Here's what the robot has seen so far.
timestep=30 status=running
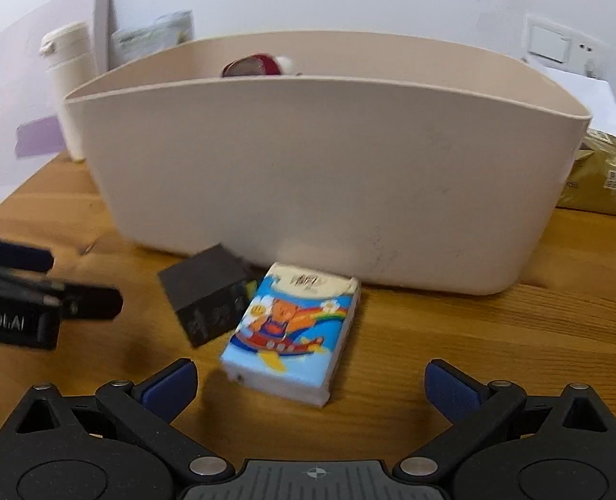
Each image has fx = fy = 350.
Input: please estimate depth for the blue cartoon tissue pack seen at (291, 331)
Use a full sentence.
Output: The blue cartoon tissue pack seen at (291, 331) lies at roughly 6.1 in from the camera.
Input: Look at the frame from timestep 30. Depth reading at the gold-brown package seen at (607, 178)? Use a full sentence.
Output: Judging by eye, the gold-brown package seen at (607, 178) is 9.4 in from the camera.
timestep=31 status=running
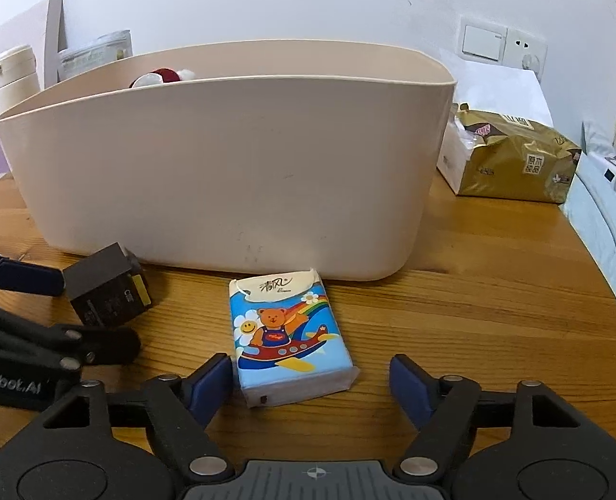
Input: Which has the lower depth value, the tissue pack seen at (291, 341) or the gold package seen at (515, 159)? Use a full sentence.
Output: For the tissue pack seen at (291, 341) versus the gold package seen at (515, 159), closer to the camera is the tissue pack.
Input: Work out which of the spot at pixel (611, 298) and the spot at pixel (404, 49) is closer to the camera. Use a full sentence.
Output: Comparing how far the spot at pixel (611, 298) and the spot at pixel (404, 49) are from the camera, the nearer is the spot at pixel (611, 298).
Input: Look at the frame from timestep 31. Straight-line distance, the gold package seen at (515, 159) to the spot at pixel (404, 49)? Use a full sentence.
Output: The Euclidean distance from the gold package seen at (515, 159) to the spot at pixel (404, 49) measures 5.3 in.
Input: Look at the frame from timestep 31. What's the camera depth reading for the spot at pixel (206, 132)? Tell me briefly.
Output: The spot at pixel (206, 132) sits 5.6 in from the camera.
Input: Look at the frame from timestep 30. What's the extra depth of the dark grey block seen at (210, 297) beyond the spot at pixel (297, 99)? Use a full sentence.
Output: The camera's distance to the dark grey block seen at (210, 297) is greater than its distance to the spot at pixel (297, 99) by 1.5 in.
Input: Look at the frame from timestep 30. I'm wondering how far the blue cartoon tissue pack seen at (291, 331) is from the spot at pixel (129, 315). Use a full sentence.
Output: The estimated distance from the blue cartoon tissue pack seen at (291, 331) to the spot at pixel (129, 315) is 4.2 in.
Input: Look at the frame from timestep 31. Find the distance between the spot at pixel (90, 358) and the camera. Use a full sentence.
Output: The estimated depth of the spot at pixel (90, 358) from the camera is 5.0 in.
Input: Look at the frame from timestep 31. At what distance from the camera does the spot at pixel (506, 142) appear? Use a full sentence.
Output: Along the camera's viewing axis, the spot at pixel (506, 142) is 10.4 in out.
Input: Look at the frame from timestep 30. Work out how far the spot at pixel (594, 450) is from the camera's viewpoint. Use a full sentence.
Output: Measured from the camera, the spot at pixel (594, 450) is 1.8 in away.
